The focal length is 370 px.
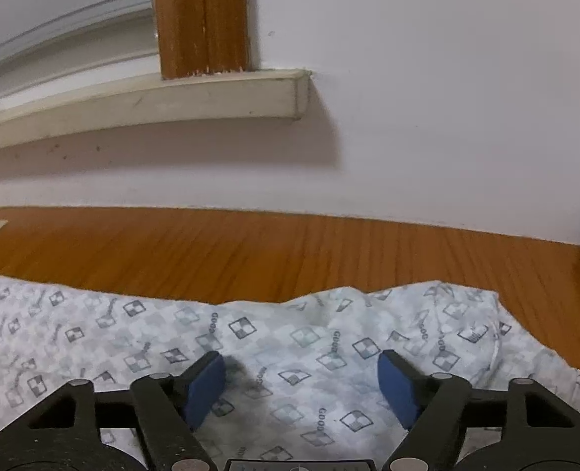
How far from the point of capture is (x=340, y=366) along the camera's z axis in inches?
5.40

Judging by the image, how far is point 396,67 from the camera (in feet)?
0.73

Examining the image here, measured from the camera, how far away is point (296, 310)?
6.45 inches

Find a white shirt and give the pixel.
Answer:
(293, 337)

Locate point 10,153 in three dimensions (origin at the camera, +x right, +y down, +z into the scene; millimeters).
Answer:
(-308, -100, 309)

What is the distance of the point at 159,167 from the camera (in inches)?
11.54

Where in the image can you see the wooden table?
[293,247]

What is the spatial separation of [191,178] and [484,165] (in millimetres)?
232

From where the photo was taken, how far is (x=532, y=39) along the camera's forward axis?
18.8 cm

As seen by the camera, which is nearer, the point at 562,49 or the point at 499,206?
the point at 562,49

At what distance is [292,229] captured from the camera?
27.3 centimetres

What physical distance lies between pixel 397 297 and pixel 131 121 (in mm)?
209

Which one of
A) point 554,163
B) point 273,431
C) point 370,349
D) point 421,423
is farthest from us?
point 554,163

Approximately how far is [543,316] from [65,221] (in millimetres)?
398

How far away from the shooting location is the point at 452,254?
24.1cm

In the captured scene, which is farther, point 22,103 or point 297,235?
point 22,103

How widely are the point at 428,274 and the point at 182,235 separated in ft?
0.59

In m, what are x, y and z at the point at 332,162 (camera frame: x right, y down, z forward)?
(0.032, -0.055, 0.266)

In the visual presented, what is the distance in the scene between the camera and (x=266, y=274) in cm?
22.5

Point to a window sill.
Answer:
(119, 103)
